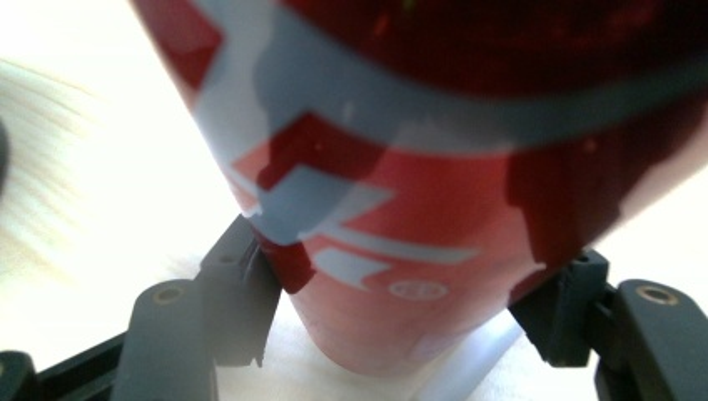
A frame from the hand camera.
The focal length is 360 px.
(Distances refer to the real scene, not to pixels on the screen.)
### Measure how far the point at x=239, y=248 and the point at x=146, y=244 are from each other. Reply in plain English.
Somewhere around 0.105 m.

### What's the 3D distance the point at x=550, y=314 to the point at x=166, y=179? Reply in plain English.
My estimate is 0.171 m.

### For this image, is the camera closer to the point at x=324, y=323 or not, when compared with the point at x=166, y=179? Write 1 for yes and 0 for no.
1

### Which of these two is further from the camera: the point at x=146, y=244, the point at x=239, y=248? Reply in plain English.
The point at x=146, y=244 is more distant.

